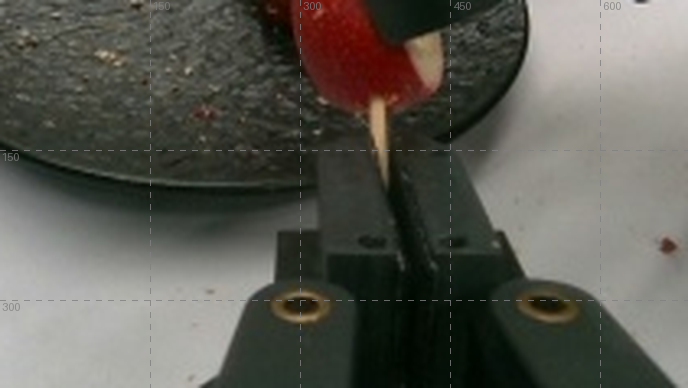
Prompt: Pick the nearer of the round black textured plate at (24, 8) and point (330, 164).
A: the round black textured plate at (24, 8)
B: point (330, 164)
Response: B

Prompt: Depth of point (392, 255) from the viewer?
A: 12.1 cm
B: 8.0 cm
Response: B

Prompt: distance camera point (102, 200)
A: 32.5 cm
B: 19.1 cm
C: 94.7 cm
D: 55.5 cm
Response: B

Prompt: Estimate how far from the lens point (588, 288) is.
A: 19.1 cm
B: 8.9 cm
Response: A

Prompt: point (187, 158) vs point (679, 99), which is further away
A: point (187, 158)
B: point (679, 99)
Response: B

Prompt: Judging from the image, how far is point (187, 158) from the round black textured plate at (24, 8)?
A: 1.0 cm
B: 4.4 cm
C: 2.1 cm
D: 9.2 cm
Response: D

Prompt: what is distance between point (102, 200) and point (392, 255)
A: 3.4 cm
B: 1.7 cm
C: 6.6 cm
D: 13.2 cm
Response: D

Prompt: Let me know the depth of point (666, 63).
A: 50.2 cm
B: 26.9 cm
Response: B

